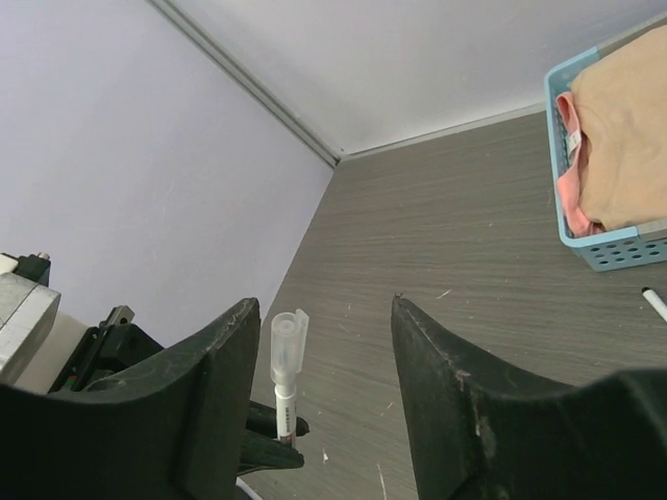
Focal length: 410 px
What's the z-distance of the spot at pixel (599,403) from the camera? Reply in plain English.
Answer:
The camera sees the spot at pixel (599,403) at a depth of 3.8 cm.
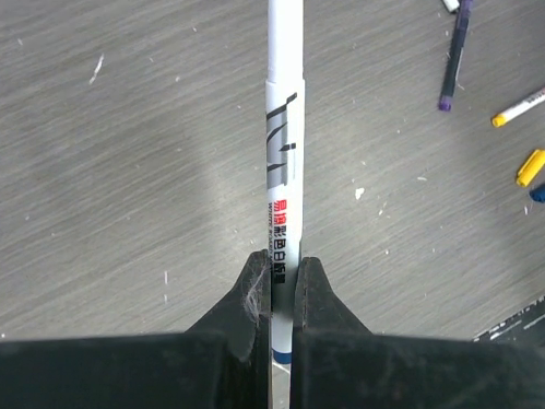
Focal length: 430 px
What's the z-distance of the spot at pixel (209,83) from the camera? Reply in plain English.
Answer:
The camera sees the spot at pixel (209,83) at a depth of 35.4 cm.
